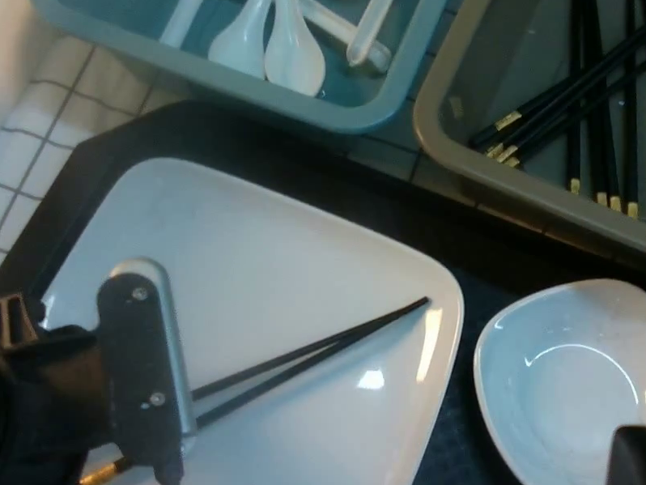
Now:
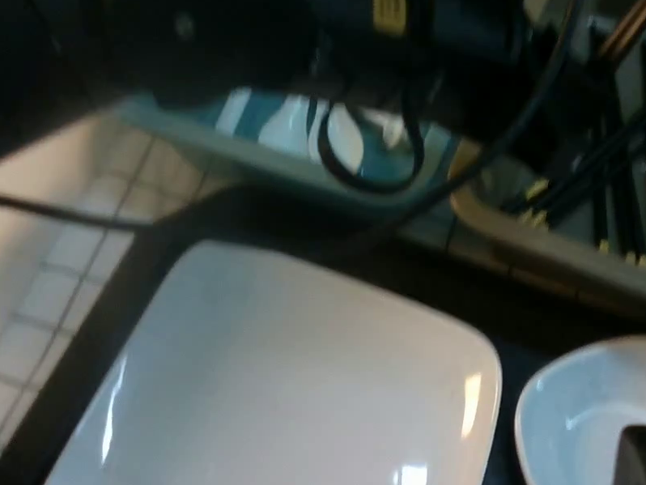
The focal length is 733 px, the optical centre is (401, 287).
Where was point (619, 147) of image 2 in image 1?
[597, 81]
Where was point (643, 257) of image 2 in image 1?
[615, 198]
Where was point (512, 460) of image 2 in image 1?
[469, 393]
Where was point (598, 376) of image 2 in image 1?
[561, 317]
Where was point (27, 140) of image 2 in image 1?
moved
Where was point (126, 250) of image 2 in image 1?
[65, 164]
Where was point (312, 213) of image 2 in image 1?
[270, 133]
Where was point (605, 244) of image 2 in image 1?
[576, 183]
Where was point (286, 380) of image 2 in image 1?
[236, 311]
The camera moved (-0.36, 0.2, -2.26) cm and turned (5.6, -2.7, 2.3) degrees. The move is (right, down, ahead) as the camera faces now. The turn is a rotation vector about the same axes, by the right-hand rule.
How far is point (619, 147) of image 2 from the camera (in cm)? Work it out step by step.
Same point in image 1: (597, 81)
Lens distortion: small
With the camera's turn undone = (597, 81) rotated by (-5.6, 2.7, -2.3) degrees = (623, 146)
Shift in x = 623 - 619 = 4 px, too small to triangulate
Depth ≈ 54.4 cm
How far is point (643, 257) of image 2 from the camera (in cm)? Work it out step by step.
Same point in image 1: (615, 198)
Lens distortion: small
With the camera's turn undone = (615, 198) rotated by (-5.6, 2.7, -2.3) degrees = (649, 260)
Shift in x = 649 - 643 = 6 px, too small to triangulate
Depth ≈ 51.1 cm
